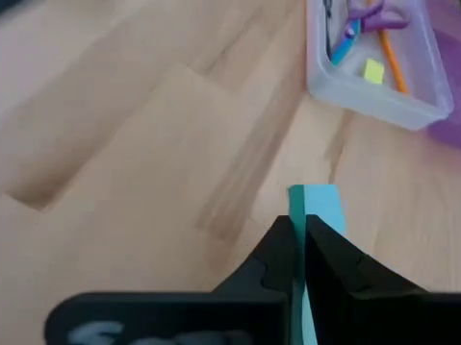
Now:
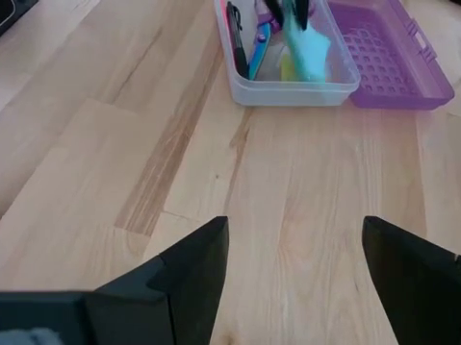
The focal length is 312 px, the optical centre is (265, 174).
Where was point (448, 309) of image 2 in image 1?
on the gripper
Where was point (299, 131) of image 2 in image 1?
[392, 156]
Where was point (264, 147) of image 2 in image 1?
[357, 166]
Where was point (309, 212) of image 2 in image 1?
[399, 253]
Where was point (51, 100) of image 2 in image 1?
[138, 55]
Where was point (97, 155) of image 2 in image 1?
[183, 133]
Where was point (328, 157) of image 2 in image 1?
[419, 193]
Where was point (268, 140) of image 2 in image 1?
[362, 160]
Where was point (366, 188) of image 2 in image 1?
[454, 237]
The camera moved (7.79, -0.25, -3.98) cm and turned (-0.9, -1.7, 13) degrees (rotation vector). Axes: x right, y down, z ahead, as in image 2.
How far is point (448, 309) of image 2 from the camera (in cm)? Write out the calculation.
Match in image 1: it moves with the camera, so can't triangulate
Depth: about 6.4 cm
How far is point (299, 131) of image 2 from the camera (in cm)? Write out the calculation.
Match in image 1: (392, 156)
Lens distortion: small
Corrected for the turn = (392, 156) rotated by (0.9, 1.7, -13) degrees = (395, 121)
Parallax in x = 395 - 299 = 96 px
Pixels from centre = 395 - 265 = 130 px
Depth = (focal length * move right - pixels from centre * move ahead) / parallax = (312 * 7.79 - 130 * (-3.98)) / 96 = (2430.48 - (-517.4)) / 96 = 2947.88 / 96 = 30.7 cm
